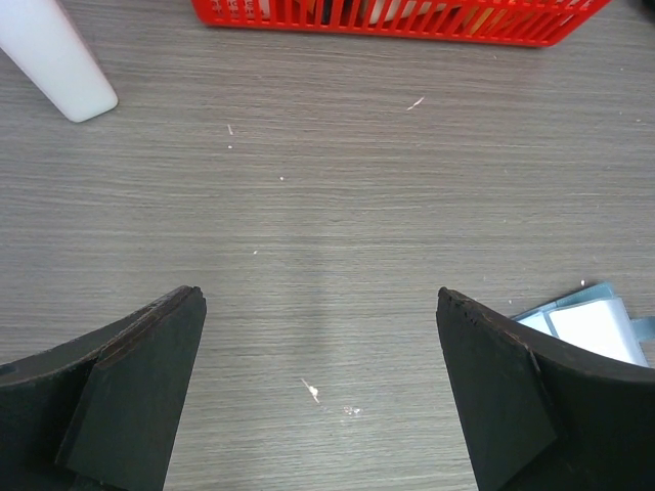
Depth of point (403,372) from the viewer in mm? 345 millimetres
Distance from point (467,474) to point (181,389) in mm? 302 millimetres
Give me the range from the camera to point (275,380). Use mm. 330 millimetres
How long would a straight line from point (300,104) to point (171,124) be in mm? 121 millimetres
nearer the camera? point (171,124) or point (181,389) point (181,389)
What distance separates point (467,474) from the camera in mm? 334 millimetres
Along the viewing direction, how far away is point (300,104) in mm? 385 millimetres
